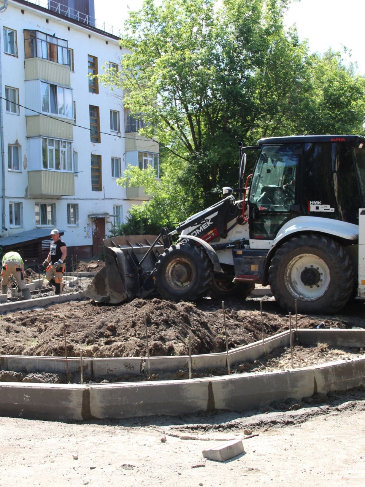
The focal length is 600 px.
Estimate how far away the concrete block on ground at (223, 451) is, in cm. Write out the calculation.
Edge pixels: (203, 456), (242, 441)
Actual span ≈ 30.3 cm
Span in the image = √((242 − 203)² + (456 − 441)²) = 42 px
Depth = focal length × actual span ÷ span in the image = 600 × 30.3 ÷ 42 = 432.9 cm
